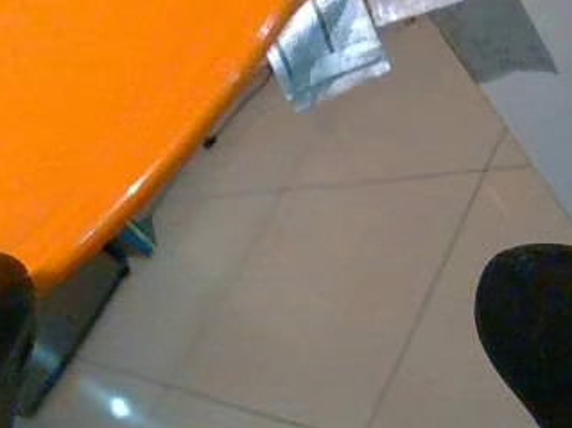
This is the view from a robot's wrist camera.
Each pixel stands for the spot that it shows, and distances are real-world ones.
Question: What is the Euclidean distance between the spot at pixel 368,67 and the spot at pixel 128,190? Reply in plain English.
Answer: Estimated: 404 millimeters.

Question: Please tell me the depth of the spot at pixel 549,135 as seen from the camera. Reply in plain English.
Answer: 556 millimeters.

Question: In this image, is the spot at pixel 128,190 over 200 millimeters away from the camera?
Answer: No.

